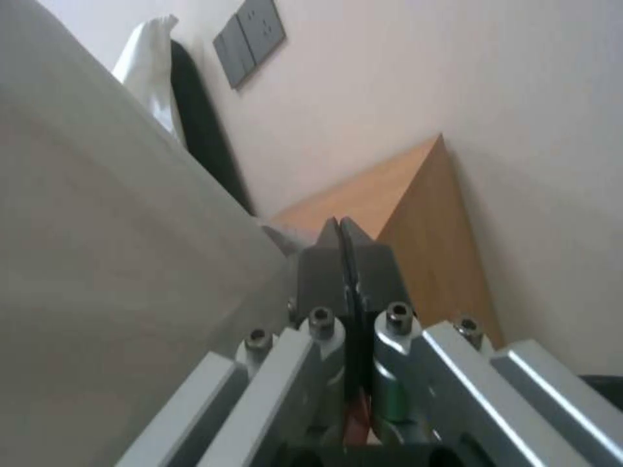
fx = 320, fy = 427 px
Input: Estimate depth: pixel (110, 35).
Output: Depth: 87.7 cm.
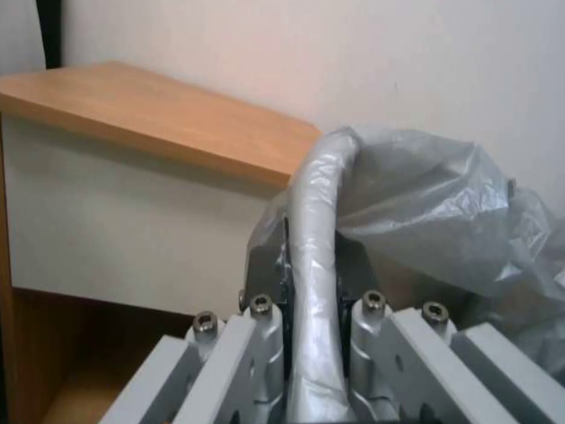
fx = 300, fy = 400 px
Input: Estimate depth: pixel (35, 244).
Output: Depth: 30.8 cm.
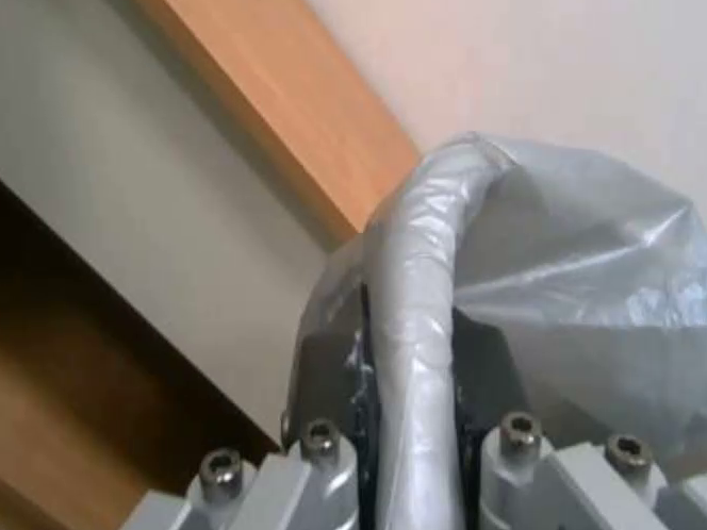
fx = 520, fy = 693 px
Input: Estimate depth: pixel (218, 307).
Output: Depth: 39.4 cm.
